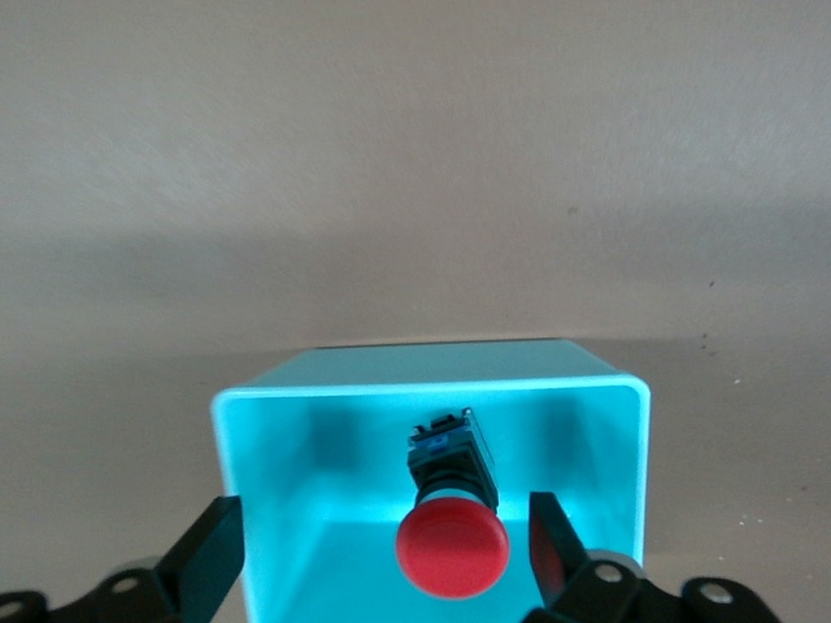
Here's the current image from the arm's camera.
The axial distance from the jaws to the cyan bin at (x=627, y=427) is 6mm.
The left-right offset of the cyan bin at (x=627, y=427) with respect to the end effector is 80mm to the right.
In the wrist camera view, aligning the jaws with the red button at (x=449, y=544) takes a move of 20mm to the right and 12mm down.
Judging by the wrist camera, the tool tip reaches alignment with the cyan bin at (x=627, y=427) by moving up.
